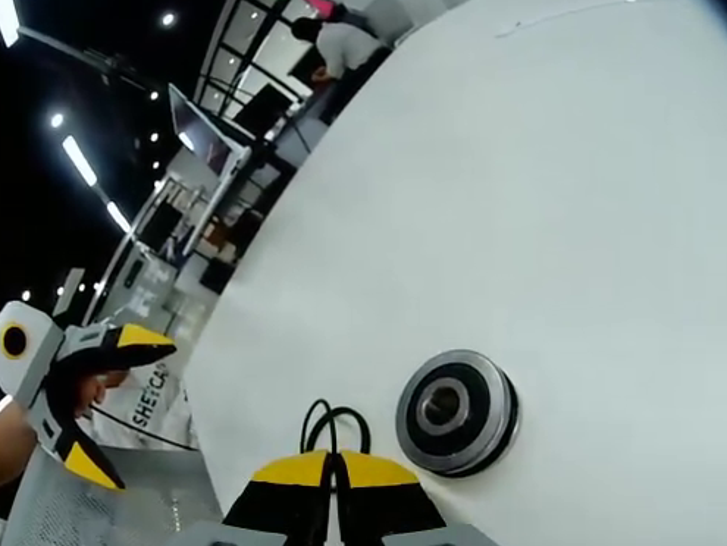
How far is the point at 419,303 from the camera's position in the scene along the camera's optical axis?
157 millimetres

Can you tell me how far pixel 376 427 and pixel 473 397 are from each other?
6.0 cm

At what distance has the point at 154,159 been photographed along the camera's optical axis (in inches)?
141.98

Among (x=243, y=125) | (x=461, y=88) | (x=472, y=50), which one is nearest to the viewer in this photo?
(x=461, y=88)

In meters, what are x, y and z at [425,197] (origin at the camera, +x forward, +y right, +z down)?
(0.210, 0.043, -0.053)

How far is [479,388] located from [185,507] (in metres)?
0.27

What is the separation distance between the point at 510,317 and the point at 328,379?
11.0 centimetres

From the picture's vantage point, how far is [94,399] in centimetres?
19.6

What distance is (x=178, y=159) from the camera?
12.930 ft

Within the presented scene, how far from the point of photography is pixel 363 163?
341 mm

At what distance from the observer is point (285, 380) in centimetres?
20.7

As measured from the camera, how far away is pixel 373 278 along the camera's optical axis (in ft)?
0.66

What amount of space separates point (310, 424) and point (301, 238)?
0.766 ft

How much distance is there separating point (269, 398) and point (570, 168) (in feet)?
0.80

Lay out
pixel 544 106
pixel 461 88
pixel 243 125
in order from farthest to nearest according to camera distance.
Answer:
pixel 243 125 > pixel 461 88 > pixel 544 106

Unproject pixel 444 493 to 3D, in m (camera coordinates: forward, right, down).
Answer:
(0.088, 0.031, 0.078)

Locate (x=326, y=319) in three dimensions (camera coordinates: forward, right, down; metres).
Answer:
(0.214, -0.025, 0.032)

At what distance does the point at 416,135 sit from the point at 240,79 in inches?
170.67

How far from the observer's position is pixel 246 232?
10.646 ft

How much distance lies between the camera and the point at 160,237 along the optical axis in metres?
2.71

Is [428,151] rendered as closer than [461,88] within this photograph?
Yes

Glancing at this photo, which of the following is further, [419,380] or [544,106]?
[544,106]
